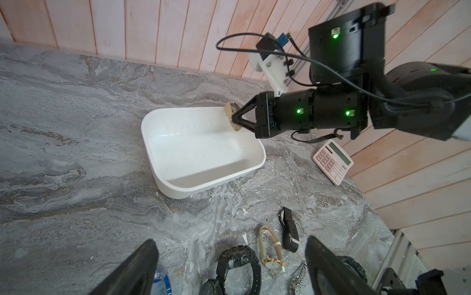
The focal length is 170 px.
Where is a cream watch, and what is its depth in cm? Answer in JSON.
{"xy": [273, 263], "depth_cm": 30.4}
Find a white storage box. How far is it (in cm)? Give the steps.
Pixel: (200, 155)
Opposite edges: (188, 107), (217, 185)
Size in the image = sqrt((217 - 188)^2 + (185 - 107)^2) = 83 px
True size ≈ 16.5 cm
Distance from the camera = focal length * true size / size in the image = 170 * 16.5 / 83 = 33.8 cm
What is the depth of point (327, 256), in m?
0.077
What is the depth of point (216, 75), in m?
0.578
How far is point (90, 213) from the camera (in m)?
0.237
